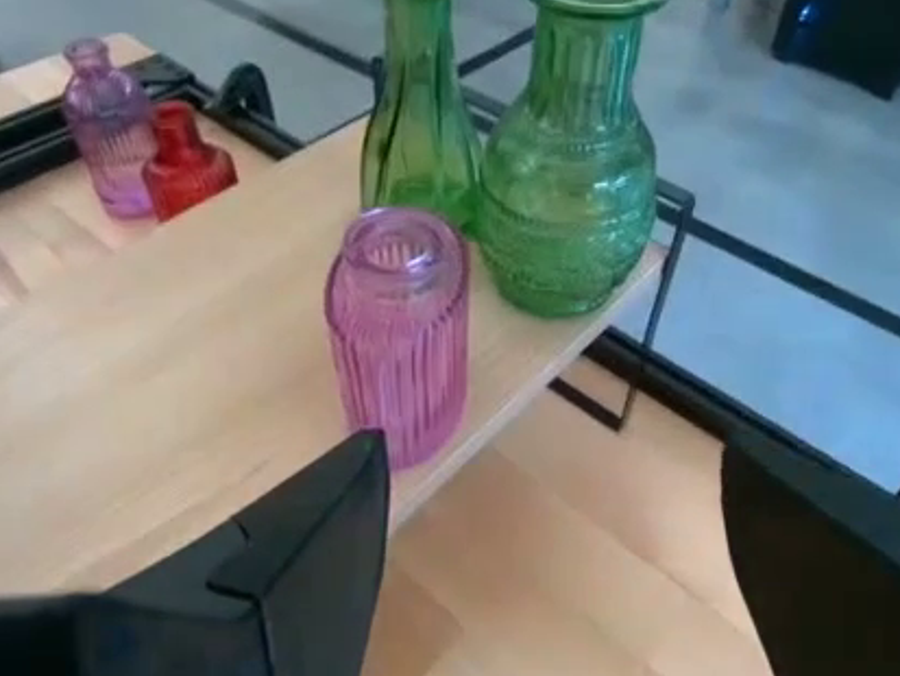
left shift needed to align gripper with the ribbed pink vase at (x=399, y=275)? yes
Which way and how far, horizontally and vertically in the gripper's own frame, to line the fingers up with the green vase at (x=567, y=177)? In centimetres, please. right: 2.1 cm / up: 2.4 cm
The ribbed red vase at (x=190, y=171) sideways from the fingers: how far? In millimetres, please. left: 202 mm
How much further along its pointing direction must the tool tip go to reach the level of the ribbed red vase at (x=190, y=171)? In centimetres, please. around 37.8 cm
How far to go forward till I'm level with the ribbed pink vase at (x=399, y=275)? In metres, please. around 0.113 m
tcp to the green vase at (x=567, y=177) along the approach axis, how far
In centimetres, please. around 16.7 cm
